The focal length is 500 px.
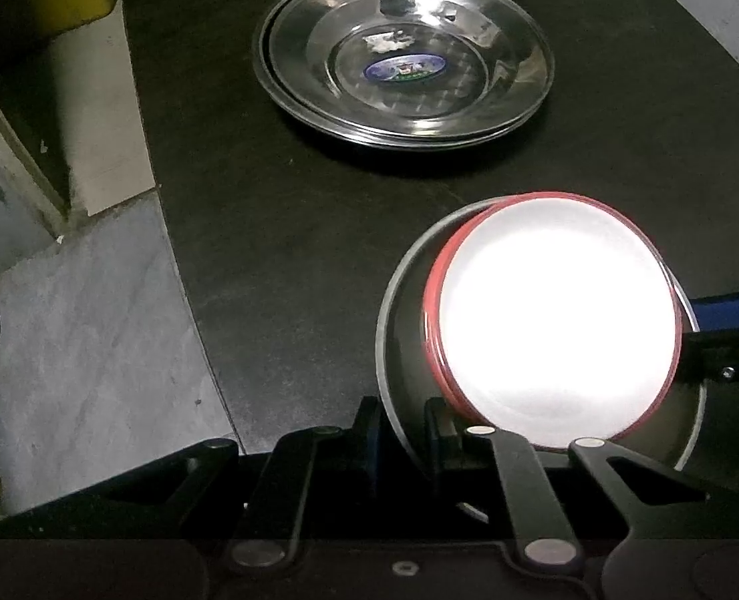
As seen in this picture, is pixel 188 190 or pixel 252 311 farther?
pixel 188 190

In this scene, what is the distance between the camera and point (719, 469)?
0.190 m

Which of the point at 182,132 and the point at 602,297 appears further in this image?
the point at 182,132

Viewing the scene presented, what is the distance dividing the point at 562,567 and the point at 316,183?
21.5 centimetres

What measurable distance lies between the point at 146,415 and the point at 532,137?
0.895 meters

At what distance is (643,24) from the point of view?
32.6 cm

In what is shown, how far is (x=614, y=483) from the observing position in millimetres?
74

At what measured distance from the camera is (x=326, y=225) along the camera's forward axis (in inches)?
9.16

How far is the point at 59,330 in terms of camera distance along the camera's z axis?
0.956 metres

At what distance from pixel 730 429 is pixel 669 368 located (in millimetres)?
106

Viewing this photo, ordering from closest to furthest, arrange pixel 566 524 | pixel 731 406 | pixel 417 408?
pixel 566 524 → pixel 417 408 → pixel 731 406

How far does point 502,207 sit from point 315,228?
10.0 cm

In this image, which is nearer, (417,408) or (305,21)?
(417,408)

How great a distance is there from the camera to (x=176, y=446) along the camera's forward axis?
34.93 inches

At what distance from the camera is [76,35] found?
1.292 m

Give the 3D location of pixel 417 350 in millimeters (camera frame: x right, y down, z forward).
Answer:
(16, 16, 161)

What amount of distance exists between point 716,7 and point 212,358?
1.638ft

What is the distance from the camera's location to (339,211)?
236 mm

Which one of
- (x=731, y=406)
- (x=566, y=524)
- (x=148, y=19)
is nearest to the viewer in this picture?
(x=566, y=524)

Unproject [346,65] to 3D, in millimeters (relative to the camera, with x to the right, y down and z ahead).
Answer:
(-15, -133, 263)

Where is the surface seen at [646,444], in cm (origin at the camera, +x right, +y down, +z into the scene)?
(9.8, 5.2, 15.3)

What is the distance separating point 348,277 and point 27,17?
5.585ft

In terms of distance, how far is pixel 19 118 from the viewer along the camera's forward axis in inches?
32.31
